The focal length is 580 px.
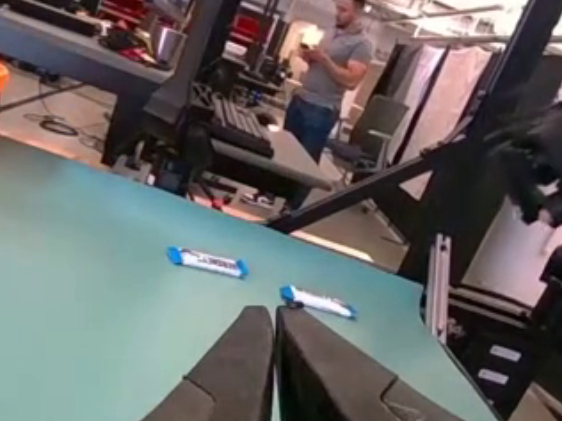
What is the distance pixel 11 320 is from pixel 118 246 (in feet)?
0.681

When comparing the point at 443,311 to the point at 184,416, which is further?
the point at 443,311

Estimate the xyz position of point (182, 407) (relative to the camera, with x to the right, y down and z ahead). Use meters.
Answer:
(-0.012, 0.023, 0.066)

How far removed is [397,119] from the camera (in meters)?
5.211

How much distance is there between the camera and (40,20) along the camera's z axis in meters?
1.255

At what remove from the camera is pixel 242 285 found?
658mm

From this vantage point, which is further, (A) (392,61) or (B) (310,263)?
(A) (392,61)

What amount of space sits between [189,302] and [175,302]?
0.057ft

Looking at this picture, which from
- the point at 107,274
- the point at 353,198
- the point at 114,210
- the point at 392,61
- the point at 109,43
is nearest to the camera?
the point at 107,274

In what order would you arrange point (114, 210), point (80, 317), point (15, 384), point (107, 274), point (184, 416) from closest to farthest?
point (184, 416)
point (15, 384)
point (80, 317)
point (107, 274)
point (114, 210)

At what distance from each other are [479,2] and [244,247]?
5.007 meters

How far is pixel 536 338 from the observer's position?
85.7 cm

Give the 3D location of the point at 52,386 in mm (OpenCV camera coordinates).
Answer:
(-154, 118, 369)

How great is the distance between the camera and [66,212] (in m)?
0.651

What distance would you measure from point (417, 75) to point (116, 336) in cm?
507.0

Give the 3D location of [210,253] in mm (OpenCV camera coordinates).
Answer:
(-89, 53, 711)

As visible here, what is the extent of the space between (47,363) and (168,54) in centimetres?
116.0

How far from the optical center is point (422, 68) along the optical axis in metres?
5.161

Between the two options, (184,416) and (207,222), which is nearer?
(184,416)

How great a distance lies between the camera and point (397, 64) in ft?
17.352

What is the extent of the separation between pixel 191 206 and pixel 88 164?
0.563 feet

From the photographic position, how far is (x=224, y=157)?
1110 millimetres

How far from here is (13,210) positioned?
0.598 meters
